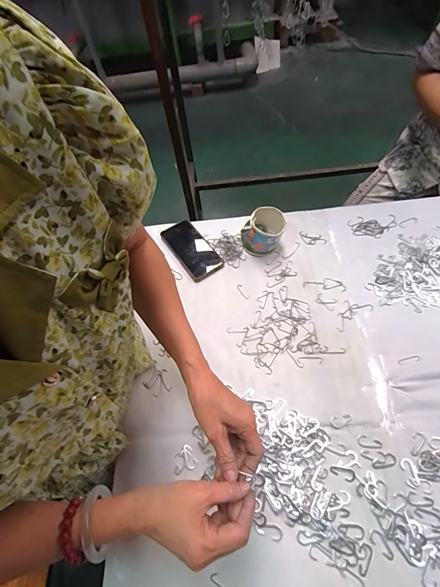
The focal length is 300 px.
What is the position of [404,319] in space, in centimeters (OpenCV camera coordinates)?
(35.7, 5.0, 58.6)

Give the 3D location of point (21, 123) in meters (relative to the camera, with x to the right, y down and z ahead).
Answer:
(-0.127, -0.109, 0.194)

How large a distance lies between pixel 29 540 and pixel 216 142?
2253 millimetres

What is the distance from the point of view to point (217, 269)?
67.7 cm

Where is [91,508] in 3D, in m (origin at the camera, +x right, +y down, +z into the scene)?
(-0.130, 0.217, 0.306)

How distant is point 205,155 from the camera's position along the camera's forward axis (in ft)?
6.670

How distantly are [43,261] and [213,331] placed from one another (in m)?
0.412

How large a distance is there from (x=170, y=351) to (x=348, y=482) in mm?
342

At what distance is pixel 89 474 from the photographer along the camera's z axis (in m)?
0.443

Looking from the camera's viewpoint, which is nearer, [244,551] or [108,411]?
[108,411]

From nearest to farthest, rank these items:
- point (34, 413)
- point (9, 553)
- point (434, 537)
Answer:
point (34, 413) < point (9, 553) < point (434, 537)

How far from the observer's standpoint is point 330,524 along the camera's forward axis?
43.6 cm

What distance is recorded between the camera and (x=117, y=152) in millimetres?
244

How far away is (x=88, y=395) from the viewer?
1.006 feet

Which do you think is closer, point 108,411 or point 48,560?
point 48,560

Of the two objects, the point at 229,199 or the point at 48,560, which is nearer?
the point at 48,560

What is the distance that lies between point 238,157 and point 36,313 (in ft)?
6.860

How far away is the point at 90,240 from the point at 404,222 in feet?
2.325

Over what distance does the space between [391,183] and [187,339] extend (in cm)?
94.0

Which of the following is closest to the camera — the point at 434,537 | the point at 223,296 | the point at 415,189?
the point at 434,537

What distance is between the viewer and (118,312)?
31.5 cm

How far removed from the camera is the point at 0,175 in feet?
0.631

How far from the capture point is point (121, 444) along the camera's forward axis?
446mm
